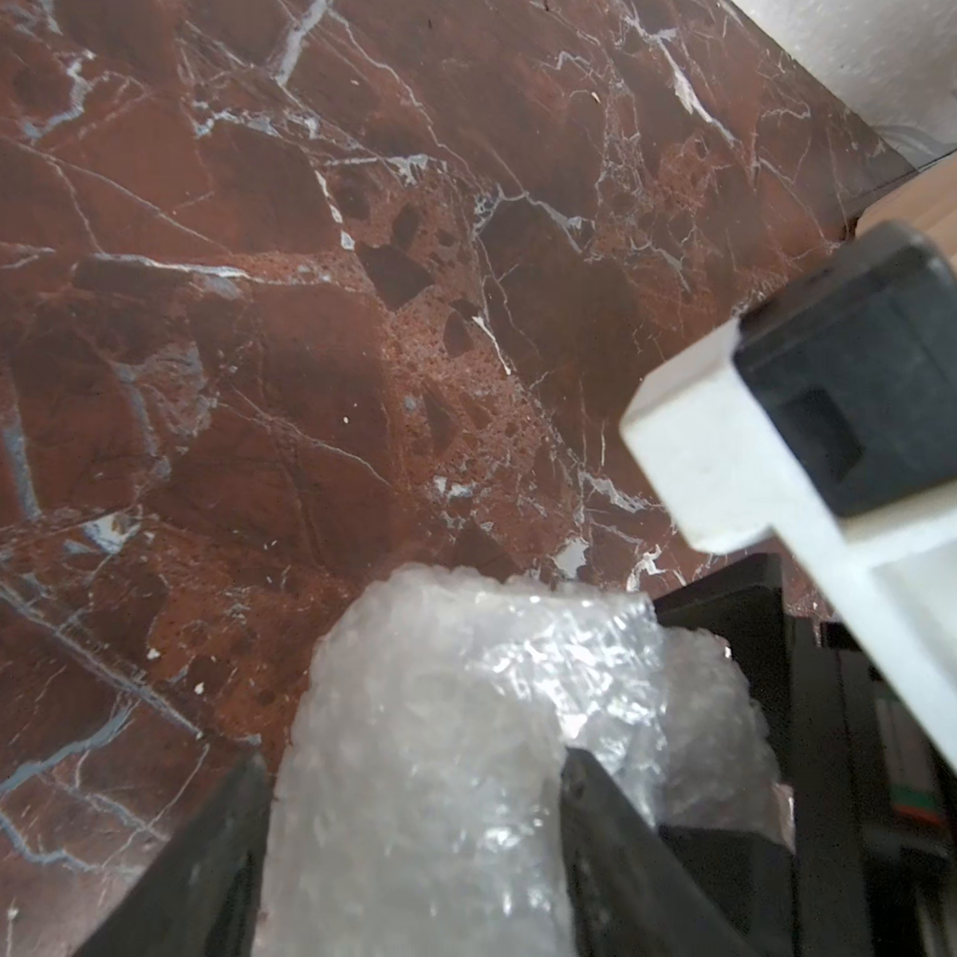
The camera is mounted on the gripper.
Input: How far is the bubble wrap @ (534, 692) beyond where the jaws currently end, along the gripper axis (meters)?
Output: 0.018m
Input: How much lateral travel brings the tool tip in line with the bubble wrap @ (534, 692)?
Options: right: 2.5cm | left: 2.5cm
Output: right: 2.5cm
